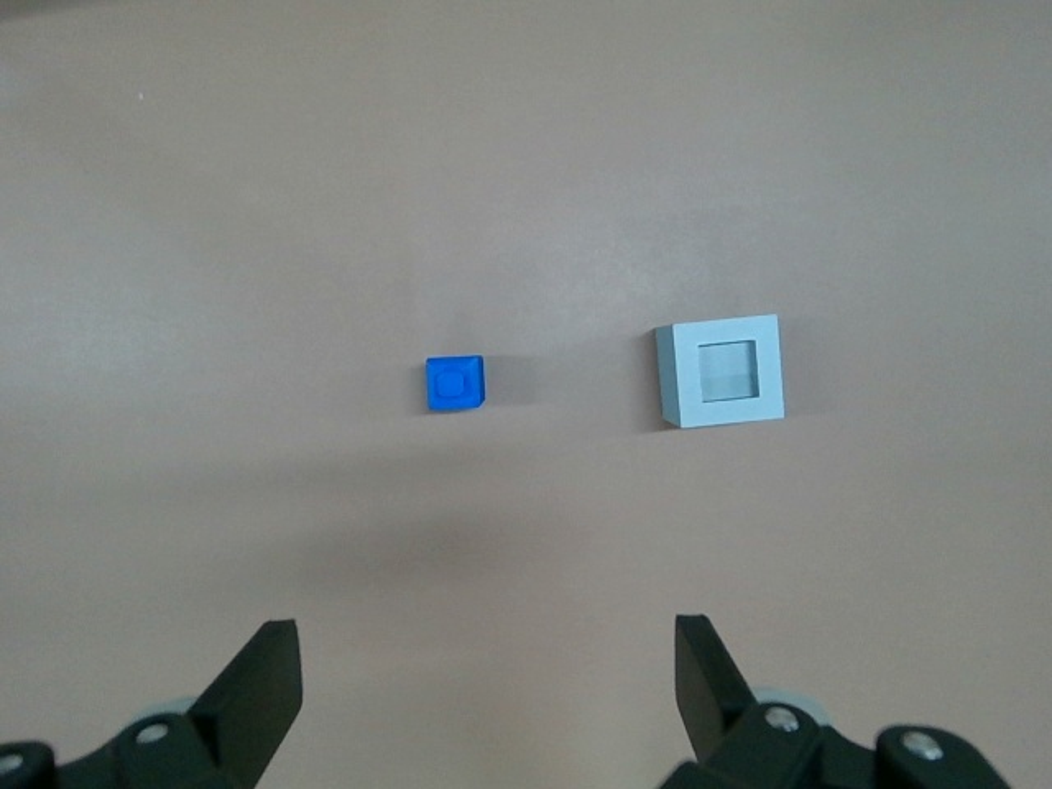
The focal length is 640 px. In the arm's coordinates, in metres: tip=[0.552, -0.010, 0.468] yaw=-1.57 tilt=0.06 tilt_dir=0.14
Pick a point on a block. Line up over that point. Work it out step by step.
Block: at (717, 365)
Where the gripper would land: (531, 417)
Gap right in the image ≈ 0.166 m
Gap up in the image ≈ 0.049 m
Image right, in the arm's axes = (cos(yaw), sin(yaw)) = (cos(-1.57), sin(-1.57)) = (0.001, -1.000)
Image up, in the arm's axes = (-sin(yaw), cos(yaw)) = (1.000, 0.001)
Move = gap right × image right + gap up × image up = 0.166 × (0.001, -1.000) + 0.049 × (1.000, 0.001) = (0.049, -0.166) m
Target = tip + move = (0.552, -0.010) + (0.049, -0.166) = (0.601, -0.176) m
Length of the move = √(0.049² + (-0.166)²) = 0.173 m
Lined up before moving (within 0.02 m)? 0.173 ≥ 0.02, so no
